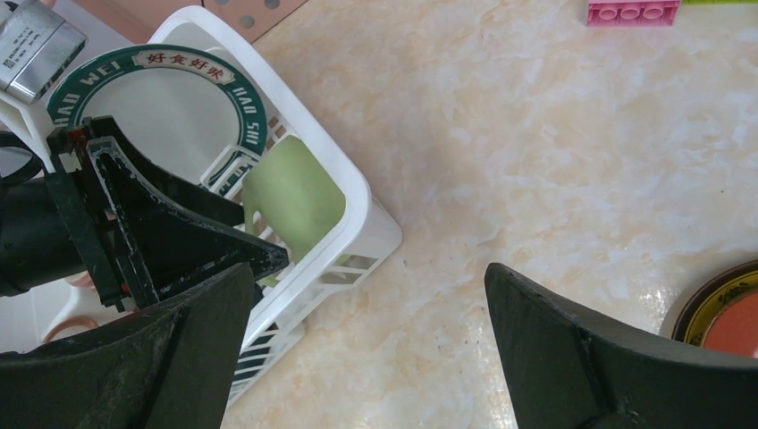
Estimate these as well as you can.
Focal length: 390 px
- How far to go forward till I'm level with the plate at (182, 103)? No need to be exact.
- 0.25 m.
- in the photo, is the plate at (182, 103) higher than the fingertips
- Yes.
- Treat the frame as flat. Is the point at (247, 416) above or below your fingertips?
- Below.
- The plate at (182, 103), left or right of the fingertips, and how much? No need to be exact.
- Left: 0.19 m.
